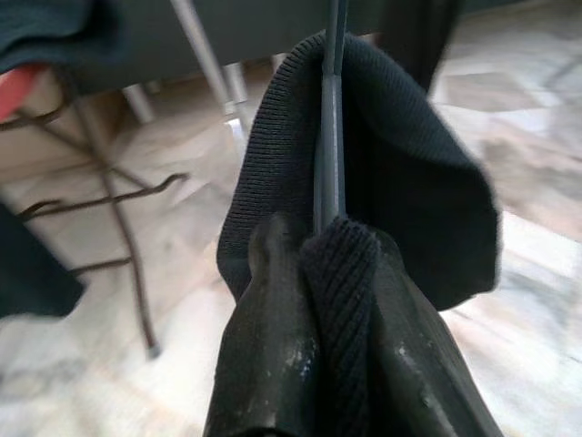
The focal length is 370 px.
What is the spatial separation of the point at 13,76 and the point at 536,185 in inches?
45.01

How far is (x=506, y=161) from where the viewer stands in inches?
42.30

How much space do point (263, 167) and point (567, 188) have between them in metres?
1.149

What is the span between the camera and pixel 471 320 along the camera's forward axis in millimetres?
812

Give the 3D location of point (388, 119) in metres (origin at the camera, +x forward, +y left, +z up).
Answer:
(0.111, -0.029, 0.030)

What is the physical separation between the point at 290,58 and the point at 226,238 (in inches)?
2.41

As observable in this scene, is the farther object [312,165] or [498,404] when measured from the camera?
[498,404]

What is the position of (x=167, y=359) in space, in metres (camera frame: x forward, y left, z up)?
(0.844, 0.289, -0.324)

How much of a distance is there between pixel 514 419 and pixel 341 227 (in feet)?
2.732

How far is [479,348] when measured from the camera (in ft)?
2.539

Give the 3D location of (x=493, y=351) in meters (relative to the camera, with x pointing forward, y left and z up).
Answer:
(0.765, -0.420, -0.279)

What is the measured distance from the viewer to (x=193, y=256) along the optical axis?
1.020 m

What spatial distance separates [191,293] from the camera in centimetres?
94.3

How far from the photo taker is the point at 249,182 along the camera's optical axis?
4.66 inches

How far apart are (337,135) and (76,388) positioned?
977mm

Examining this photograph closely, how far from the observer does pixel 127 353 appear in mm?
861

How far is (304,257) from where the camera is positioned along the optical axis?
0.214 ft

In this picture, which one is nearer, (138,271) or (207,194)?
(138,271)

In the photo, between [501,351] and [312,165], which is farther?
[501,351]

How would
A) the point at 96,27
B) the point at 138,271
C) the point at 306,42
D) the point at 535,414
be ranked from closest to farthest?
the point at 306,42 → the point at 96,27 → the point at 535,414 → the point at 138,271

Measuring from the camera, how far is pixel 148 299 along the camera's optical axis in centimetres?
95.0

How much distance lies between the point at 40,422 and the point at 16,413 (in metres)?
0.071

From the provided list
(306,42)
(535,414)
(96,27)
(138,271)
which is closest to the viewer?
(306,42)
